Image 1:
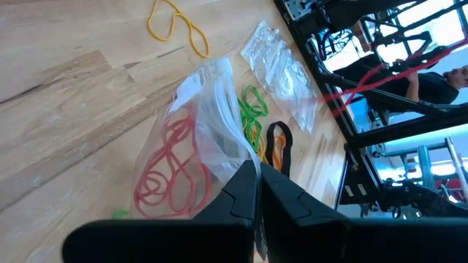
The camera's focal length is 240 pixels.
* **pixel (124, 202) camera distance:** 22.0 cm
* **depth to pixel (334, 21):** 57.1 cm
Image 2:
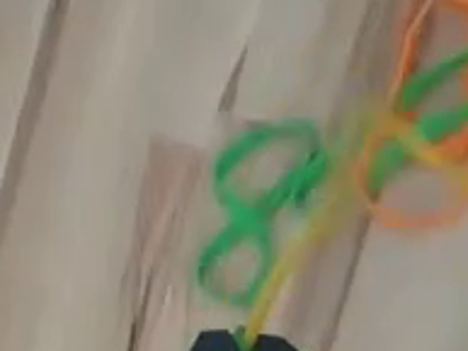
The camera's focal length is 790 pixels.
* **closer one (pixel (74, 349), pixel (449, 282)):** Pixel (449, 282)
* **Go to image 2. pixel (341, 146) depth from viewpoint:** 24.9 cm
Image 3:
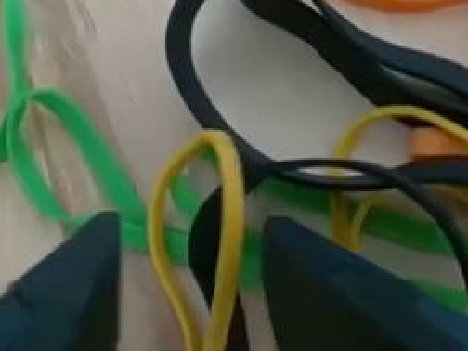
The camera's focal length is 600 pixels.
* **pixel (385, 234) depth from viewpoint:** 13.8 cm
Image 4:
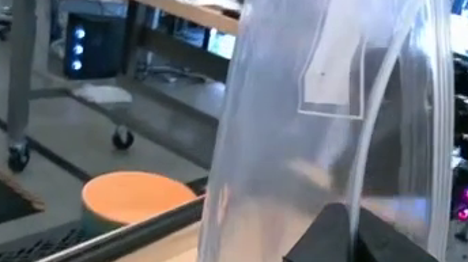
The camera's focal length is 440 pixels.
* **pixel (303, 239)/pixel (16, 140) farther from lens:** Pixel (16, 140)
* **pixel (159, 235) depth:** 54.0 cm
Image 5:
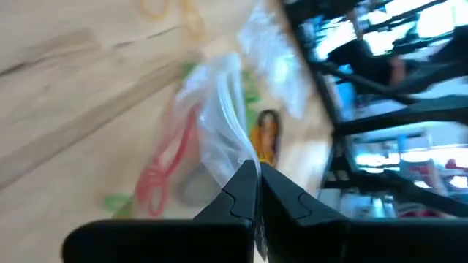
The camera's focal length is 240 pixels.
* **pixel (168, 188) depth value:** 26.4 cm
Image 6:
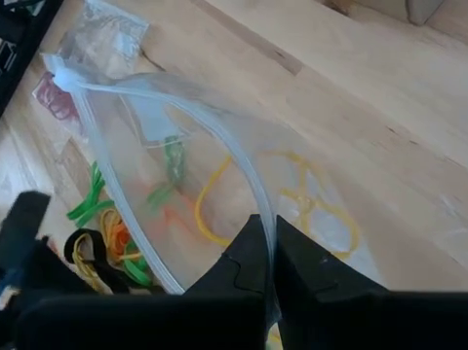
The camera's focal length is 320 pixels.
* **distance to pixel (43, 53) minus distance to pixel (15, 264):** 20.9 cm
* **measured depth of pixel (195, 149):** 28.6 cm
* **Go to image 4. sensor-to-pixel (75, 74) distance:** 350.3 cm
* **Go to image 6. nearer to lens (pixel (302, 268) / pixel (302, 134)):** Pixel (302, 268)
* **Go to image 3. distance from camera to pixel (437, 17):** 15.4 cm
